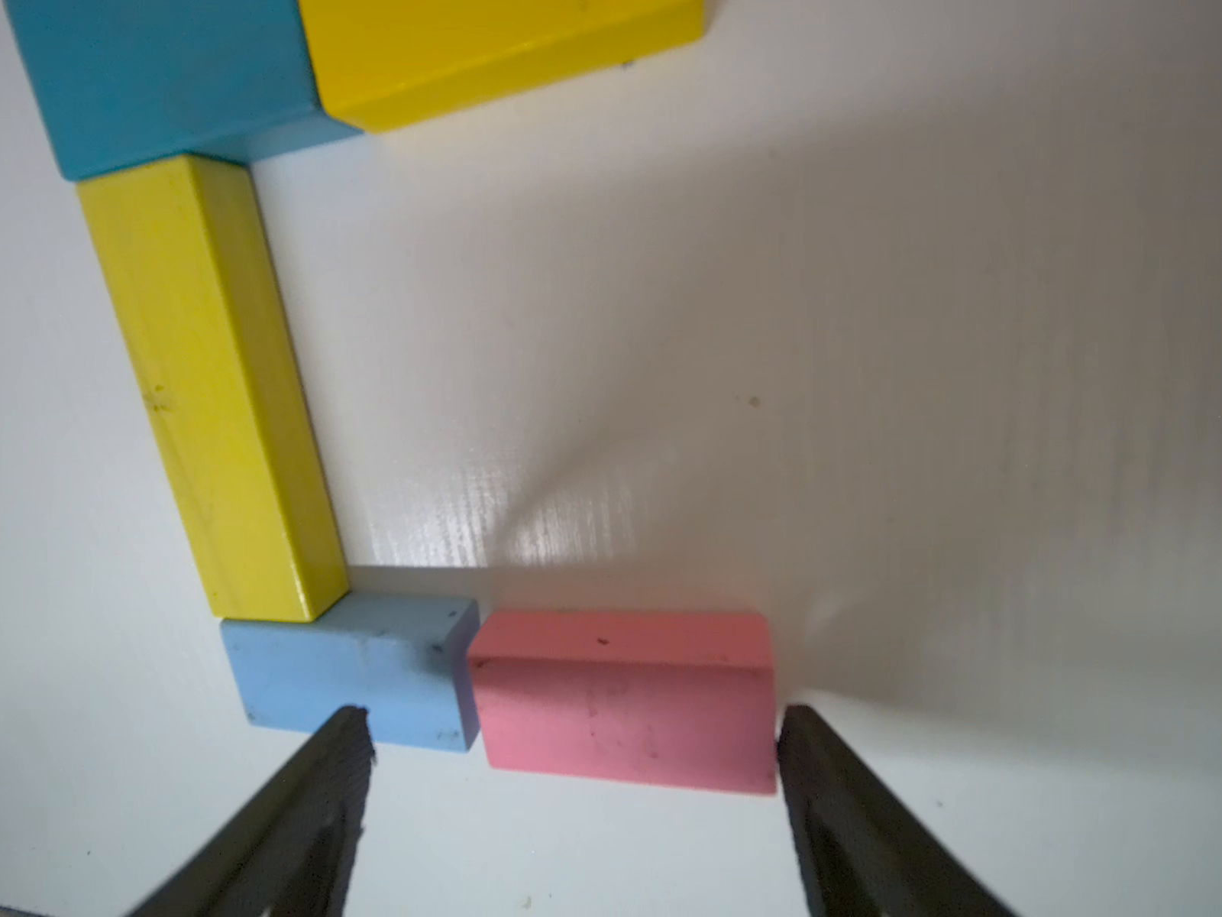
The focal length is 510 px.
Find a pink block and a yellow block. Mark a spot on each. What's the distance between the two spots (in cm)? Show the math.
Pink block: pixel (614, 695), depth ≈ 10.1 cm
Yellow block: pixel (171, 212), depth ≈ 9.6 cm
Offset across the image ≈ 12.0 cm
Depth offset = 10.1 - 9.6 = 0.5 cm
Total distance = √(offset across the image² + depth offset²) = √(12.0² + 0.5²) = 12.0 cm
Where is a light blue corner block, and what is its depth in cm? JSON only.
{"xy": [379, 654], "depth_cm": 11.2}
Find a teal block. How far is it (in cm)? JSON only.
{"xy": [156, 78], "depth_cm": 8.9}
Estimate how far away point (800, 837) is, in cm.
9.1
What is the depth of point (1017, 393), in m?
0.085
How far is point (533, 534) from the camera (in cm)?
11.1
